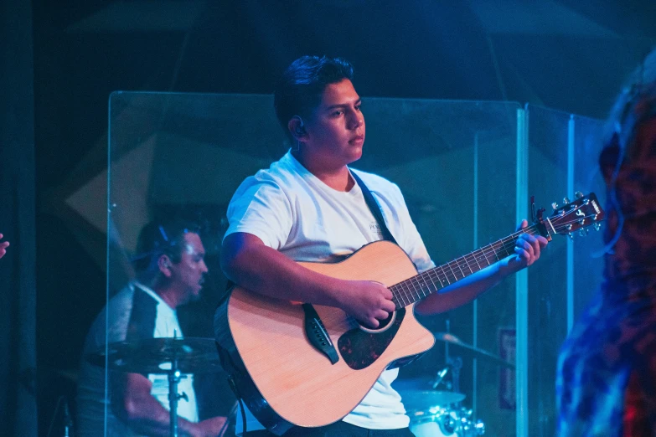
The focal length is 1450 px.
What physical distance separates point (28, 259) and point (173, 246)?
0.77 m

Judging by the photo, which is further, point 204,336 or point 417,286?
point 204,336

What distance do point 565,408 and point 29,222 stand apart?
5535 mm

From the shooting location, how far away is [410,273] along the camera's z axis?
4.97m

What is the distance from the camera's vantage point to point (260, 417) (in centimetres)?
434

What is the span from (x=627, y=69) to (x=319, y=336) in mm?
4995

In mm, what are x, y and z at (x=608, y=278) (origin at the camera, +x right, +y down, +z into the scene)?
(489, 104, 2525)

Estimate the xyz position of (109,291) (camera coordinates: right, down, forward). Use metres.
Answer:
(-1.11, 0.37, 7.33)

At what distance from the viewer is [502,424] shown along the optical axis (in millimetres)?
8141

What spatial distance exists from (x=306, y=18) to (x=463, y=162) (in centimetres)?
123

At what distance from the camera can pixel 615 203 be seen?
2488 mm

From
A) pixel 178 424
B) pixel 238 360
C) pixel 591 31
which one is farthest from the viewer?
pixel 591 31

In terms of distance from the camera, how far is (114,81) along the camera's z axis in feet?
26.5

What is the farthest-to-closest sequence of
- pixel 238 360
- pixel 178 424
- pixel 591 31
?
pixel 591 31 → pixel 178 424 → pixel 238 360

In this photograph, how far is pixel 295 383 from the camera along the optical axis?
173 inches

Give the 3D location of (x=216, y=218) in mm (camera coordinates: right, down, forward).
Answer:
(-587, -2, 7629)

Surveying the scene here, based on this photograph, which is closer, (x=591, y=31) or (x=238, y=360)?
(x=238, y=360)

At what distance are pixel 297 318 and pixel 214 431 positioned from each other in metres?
2.83

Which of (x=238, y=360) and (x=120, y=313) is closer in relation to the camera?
(x=238, y=360)

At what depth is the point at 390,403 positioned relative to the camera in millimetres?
4566

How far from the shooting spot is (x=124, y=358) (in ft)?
23.2

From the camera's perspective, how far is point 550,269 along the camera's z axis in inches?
310

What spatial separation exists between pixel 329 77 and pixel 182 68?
3.17m
